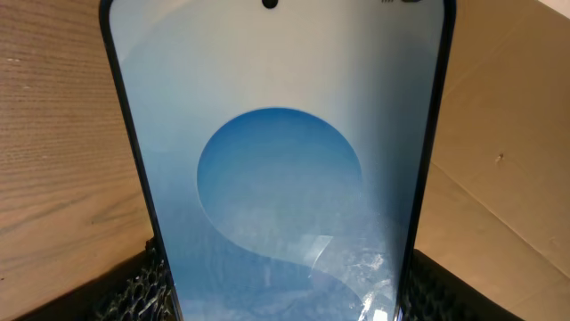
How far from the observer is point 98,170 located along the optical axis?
0.786 ft

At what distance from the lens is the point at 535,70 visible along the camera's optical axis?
642mm

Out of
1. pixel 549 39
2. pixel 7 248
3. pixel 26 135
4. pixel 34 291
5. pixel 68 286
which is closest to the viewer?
pixel 26 135

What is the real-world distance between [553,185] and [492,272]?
258 mm

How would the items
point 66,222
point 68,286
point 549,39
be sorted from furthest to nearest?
point 549,39, point 68,286, point 66,222

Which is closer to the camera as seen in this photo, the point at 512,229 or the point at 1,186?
the point at 1,186

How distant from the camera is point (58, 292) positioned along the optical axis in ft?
1.121

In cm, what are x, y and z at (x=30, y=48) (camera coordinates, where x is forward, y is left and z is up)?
(14.2, 12.7, 5.5)

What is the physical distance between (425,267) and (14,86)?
0.205 m

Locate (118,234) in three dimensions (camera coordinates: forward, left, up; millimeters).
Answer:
(346, 202, -88)

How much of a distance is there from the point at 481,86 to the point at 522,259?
435 millimetres

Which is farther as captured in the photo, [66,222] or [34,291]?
[34,291]

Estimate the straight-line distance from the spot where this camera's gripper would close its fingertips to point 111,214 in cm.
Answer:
27.9

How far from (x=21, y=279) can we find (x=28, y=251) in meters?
0.046

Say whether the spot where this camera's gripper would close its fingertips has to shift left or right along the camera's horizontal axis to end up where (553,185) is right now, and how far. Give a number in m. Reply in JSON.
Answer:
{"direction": "right", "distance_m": 0.612}

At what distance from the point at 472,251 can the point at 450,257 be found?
2.28 inches

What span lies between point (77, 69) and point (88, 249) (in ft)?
0.778

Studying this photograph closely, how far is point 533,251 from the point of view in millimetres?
693

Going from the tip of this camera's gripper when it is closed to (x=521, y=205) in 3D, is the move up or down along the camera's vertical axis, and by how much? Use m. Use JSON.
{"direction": "down", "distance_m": 0.074}

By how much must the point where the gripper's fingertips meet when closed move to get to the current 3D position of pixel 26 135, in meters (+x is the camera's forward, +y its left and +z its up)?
(0.076, 0.155, 0.049)

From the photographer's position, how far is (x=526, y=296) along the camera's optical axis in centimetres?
71.3

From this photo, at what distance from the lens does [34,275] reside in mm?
278

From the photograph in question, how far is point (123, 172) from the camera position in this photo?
0.877 feet

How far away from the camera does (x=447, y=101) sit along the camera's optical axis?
738 mm

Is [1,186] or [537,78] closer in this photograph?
[1,186]

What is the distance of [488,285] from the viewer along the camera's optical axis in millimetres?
750

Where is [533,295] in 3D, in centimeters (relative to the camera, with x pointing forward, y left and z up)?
(70.5, -60.7, -33.1)
